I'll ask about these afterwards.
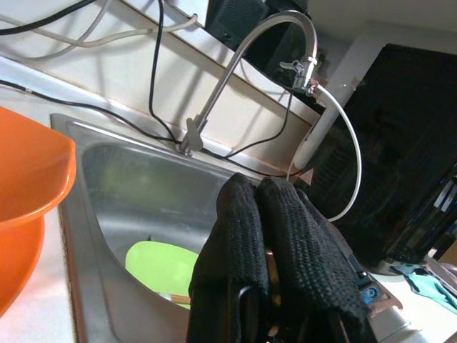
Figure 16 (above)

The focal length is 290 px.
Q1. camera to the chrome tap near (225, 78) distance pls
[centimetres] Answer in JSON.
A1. {"estimate_cm": 58.7}

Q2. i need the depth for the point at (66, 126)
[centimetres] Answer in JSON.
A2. {"estimate_cm": 43.2}

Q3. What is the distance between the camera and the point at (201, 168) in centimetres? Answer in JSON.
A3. {"estimate_cm": 63.3}

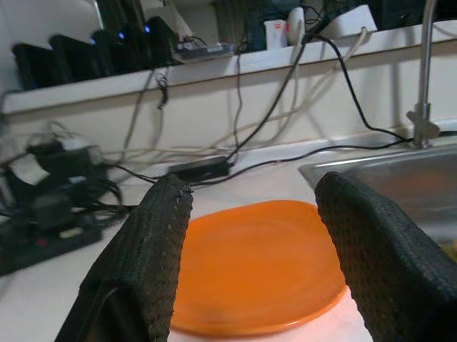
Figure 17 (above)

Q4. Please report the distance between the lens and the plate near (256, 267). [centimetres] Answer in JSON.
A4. {"estimate_cm": 29.2}

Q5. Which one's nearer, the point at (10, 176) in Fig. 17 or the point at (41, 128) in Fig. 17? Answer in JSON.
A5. {"estimate": "point at (10, 176) in Fig. 17"}

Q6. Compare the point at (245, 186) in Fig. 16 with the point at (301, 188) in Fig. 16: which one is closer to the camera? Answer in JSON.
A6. {"estimate": "point at (245, 186) in Fig. 16"}

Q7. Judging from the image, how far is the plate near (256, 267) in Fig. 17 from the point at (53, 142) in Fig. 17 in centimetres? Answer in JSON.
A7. {"estimate_cm": 51.6}

